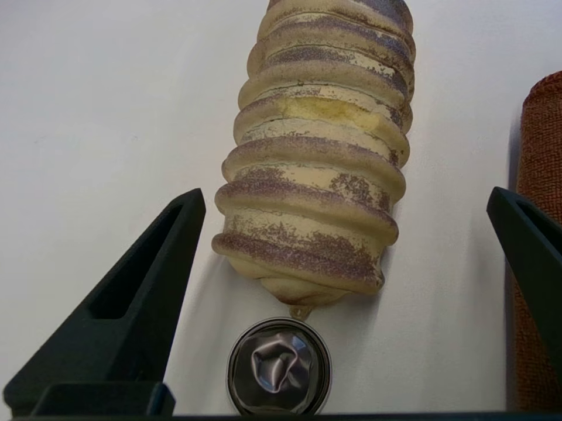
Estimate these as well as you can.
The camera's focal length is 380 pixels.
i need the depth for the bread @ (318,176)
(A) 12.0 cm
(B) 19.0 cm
(A) 12.0 cm
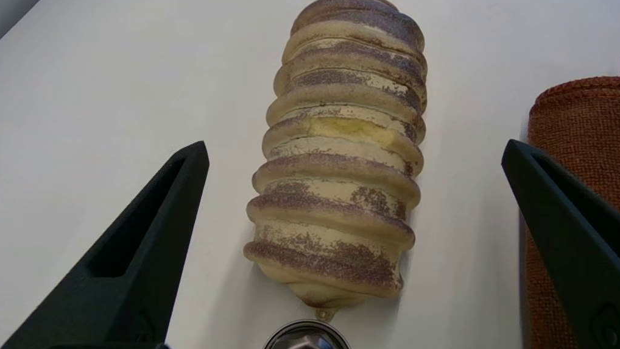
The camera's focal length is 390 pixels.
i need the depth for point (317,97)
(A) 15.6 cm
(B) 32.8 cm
(A) 15.6 cm
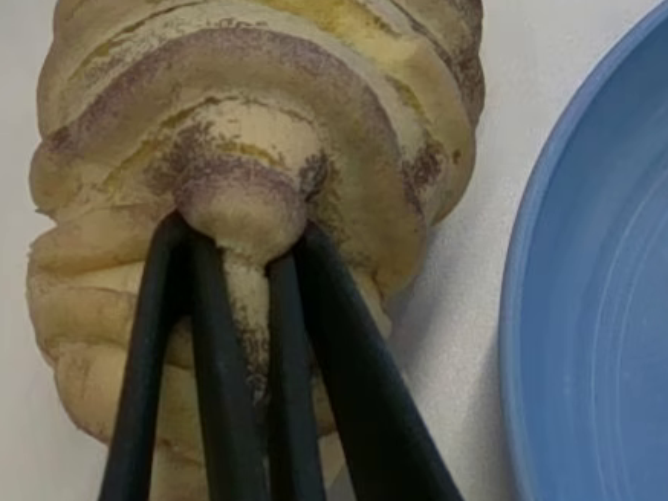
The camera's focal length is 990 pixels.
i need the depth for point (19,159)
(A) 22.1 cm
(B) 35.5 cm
(A) 22.1 cm
